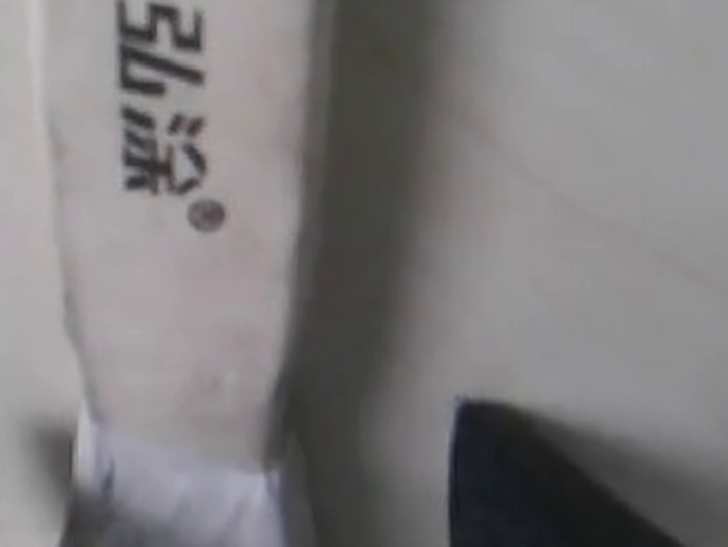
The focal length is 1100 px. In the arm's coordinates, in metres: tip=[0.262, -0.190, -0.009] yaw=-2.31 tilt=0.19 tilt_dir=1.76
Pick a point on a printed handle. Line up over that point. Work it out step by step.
Printed handle: at (180, 48)
Spot straight below the gripper: (224, 493)
Error right in the image ~ -0.004 m
Error up in the image ~ 0.052 m
Image right, in the arm's axes = (cos(yaw), sin(yaw)) = (cos(-2.31), sin(-2.31)) = (-0.674, -0.739)
Image up, in the arm's axes = (-sin(yaw), cos(yaw)) = (0.739, -0.674)
Move = error right * image right + error up * image up = -0.004 * (-0.674, -0.739) + 0.052 * (0.739, -0.674) = (0.041, -0.032) m
Goal = tip + move = (0.262, -0.190) + (0.041, -0.032) = (0.303, -0.222) m
Length of the move = sqrt(0.041**2 + (-0.032)**2) = 0.052 m
Lined up to begin with (within 0.02 m)? 0.052 >= 0.02, so no
